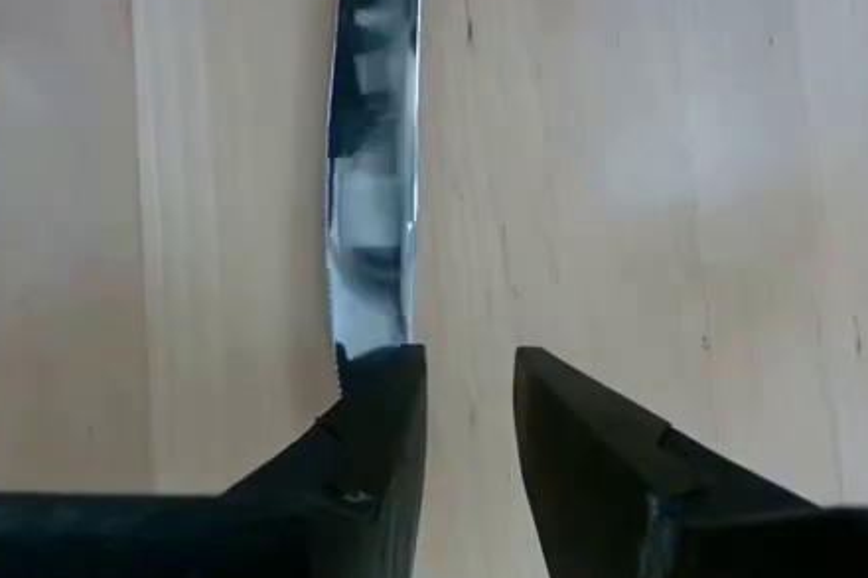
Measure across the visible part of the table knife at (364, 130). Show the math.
Actual size ≈ 2.1 cm
Edges: (327, 130), (418, 132)
Size in pixels = √((418 - 327)² + (132 - 130)²) = 91 px
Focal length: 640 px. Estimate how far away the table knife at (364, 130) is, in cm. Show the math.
Depth = focal length · actual size / size in pixels = 640 · 2.1 / 91 = 14.8 cm
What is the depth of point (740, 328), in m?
0.19
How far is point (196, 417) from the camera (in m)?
0.13
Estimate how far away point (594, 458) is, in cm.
7.1
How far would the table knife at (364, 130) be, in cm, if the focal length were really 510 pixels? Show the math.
Depth = focal length · actual size / size in pixels = 510 · 2.1 / 91 = 11.8 cm
